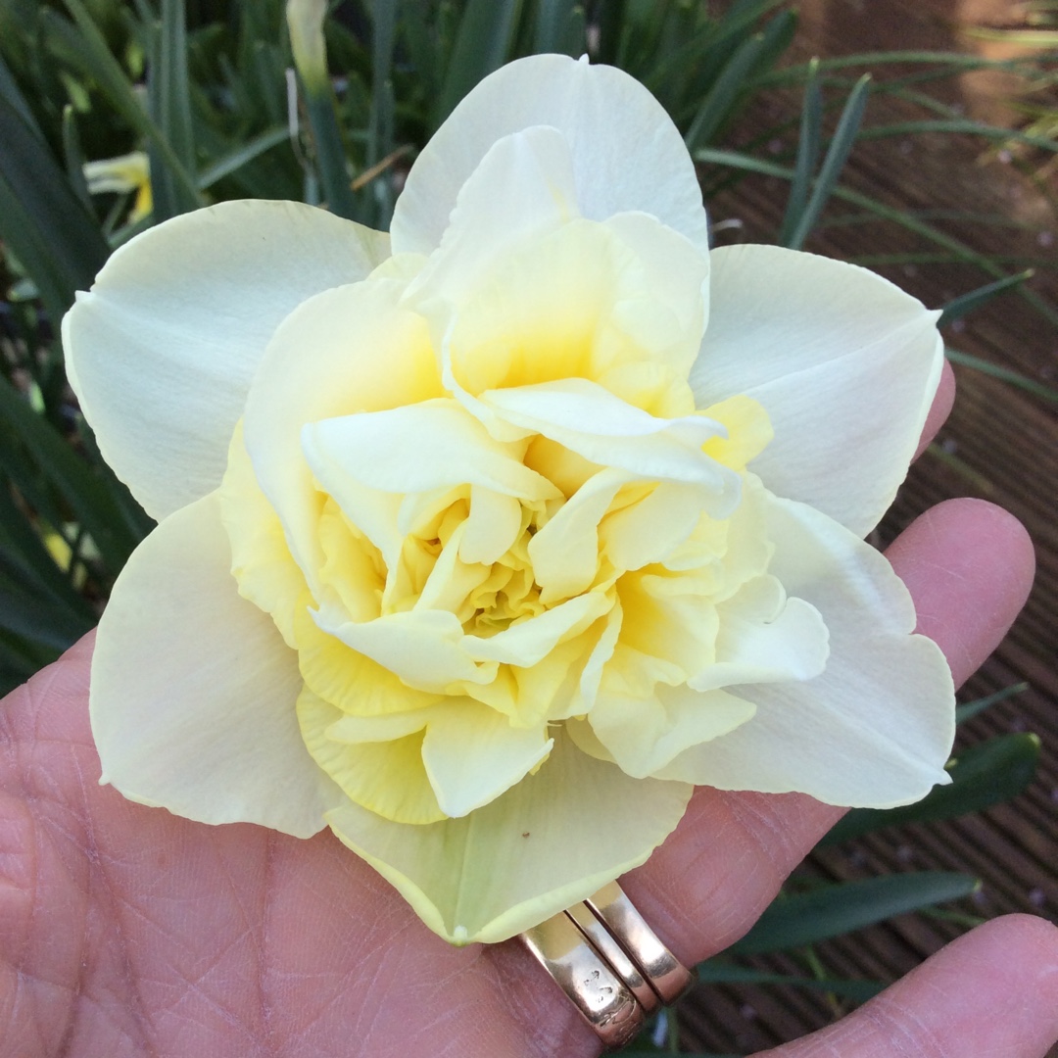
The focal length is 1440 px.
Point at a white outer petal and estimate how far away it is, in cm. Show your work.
Position in the image: (520, 845)
Endpoints: (384, 877), (686, 804)
Apparent size = √((686 - 384)² + (877 - 804)²) = 311 px
Real size ≈ 3.5 cm
Distance from the camera = focal length × real size / apparent size = 1440 × 3.5 / 311 = 16.2 cm
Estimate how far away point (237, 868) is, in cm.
18.5
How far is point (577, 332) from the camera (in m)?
0.16
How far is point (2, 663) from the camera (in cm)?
21.5
